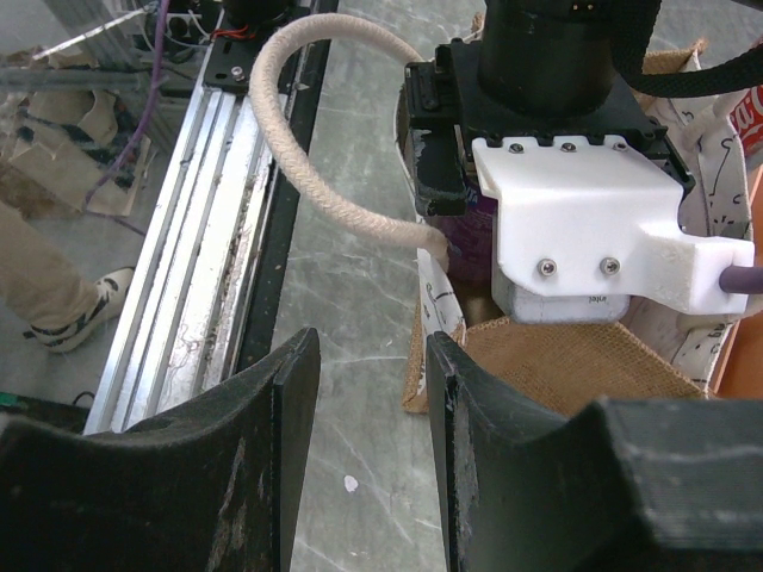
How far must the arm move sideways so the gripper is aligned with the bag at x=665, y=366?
right by 118 millimetres
